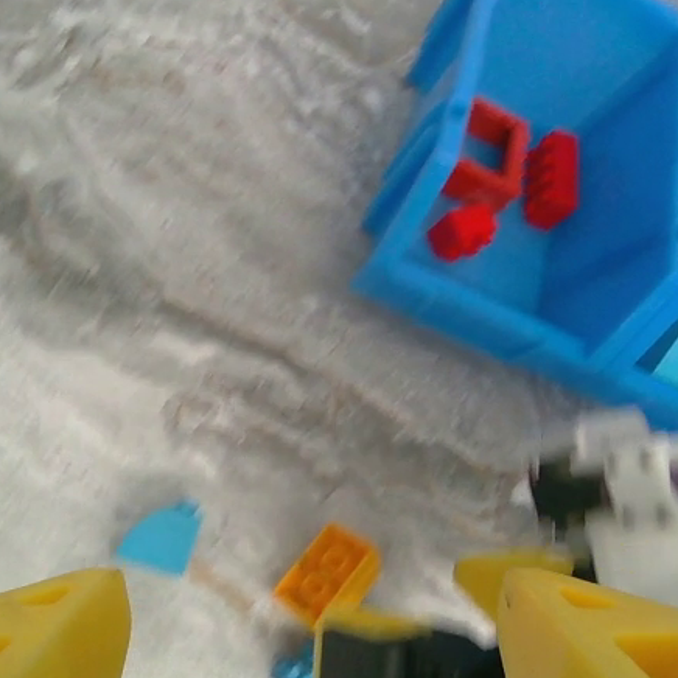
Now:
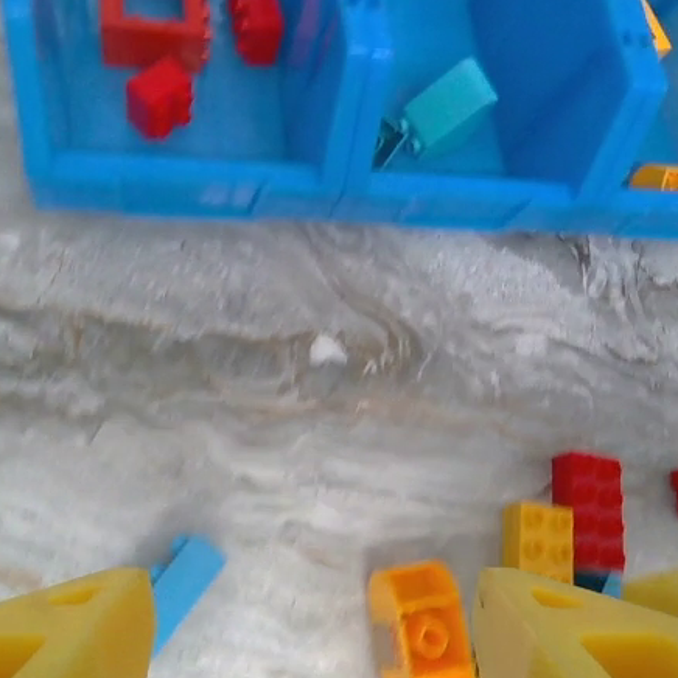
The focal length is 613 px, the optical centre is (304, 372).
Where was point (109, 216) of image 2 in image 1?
[389, 313]
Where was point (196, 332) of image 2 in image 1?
[429, 438]
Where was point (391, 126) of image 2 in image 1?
hidden
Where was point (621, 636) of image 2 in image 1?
on the gripper
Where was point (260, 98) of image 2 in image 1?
[531, 257]
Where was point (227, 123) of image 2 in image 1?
[501, 269]
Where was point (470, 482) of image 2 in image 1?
hidden
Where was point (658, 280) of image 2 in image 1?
out of view
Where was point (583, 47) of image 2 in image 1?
out of view
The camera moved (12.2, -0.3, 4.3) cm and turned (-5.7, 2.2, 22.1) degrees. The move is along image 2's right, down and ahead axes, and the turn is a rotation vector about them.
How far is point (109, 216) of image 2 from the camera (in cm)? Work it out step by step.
Same point in image 1: (389, 313)
Lens distortion: small
Corrected for the turn = (389, 313) rotated by (5.7, -2.2, -22.1) degrees = (326, 229)
Parallax in x = 326 - 109 = 217 px
Pixels from centre = 326 - 304 = 22 px
Depth = (focal length * move right - pixels from centre * move ahead) / parallax = (613 * 12.2 - 22 * 4.3) / 217 = (7478.6 - 94.6) / 217 = 7384 / 217 = 34.0 cm
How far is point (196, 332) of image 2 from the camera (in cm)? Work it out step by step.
Same point in image 1: (429, 438)
Lens distortion: small
Corrected for the turn = (429, 438) rotated by (5.7, -2.2, -22.1) degrees = (409, 331)
Parallax in x = 409 - 196 = 213 px
Pixels from centre = 409 - 304 = 105 px
Depth = (focal length * move right - pixels from centre * move ahead) / parallax = (613 * 12.2 - 105 * 4.3) / 213 = (7478.6 - 451.5) / 213 = 7027.1 / 213 = 33.0 cm
